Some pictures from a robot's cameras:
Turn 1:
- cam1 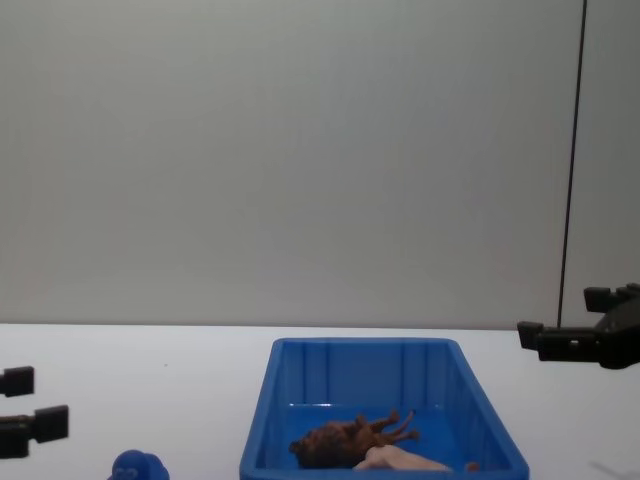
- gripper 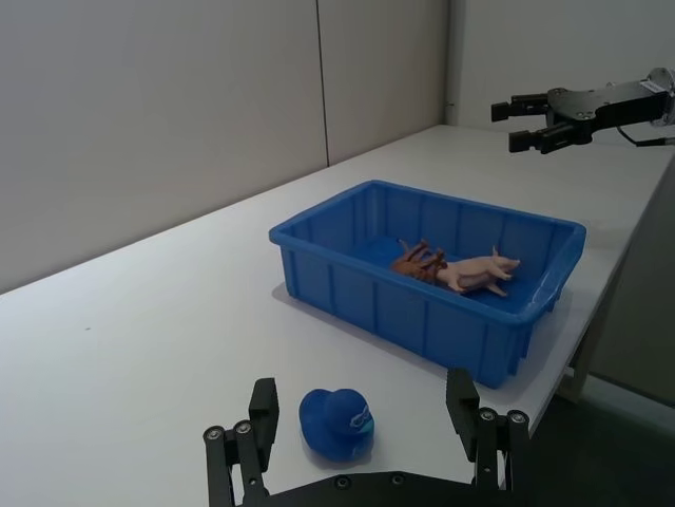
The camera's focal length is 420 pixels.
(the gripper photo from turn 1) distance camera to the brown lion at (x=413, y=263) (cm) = 39.0
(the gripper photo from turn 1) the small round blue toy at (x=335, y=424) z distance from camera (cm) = 24.5
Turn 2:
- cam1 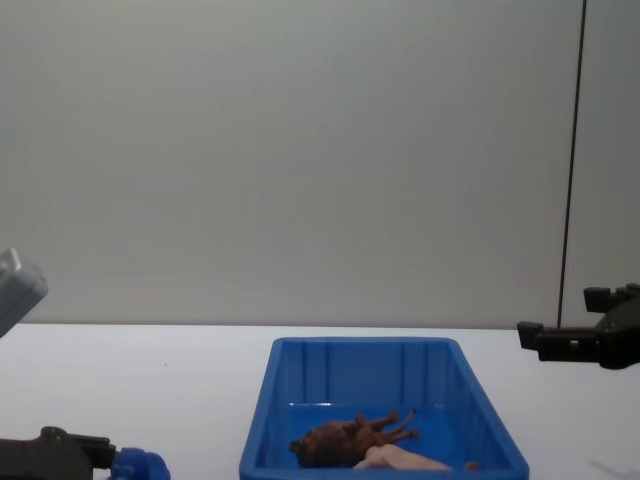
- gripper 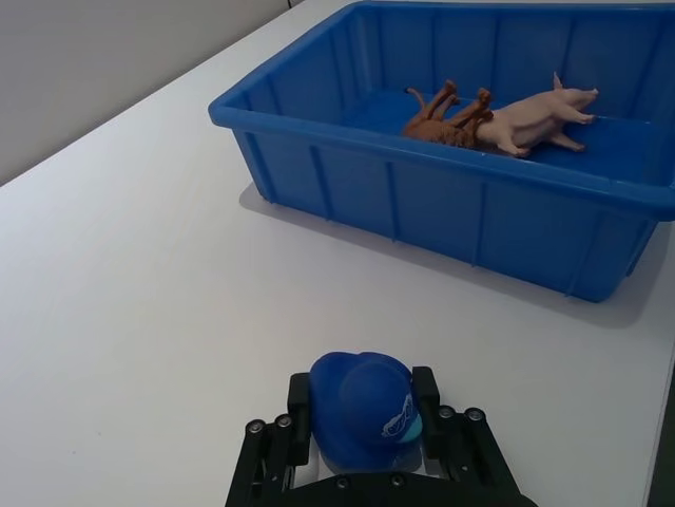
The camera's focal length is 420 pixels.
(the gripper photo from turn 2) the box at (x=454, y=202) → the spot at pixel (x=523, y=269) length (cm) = 4.9
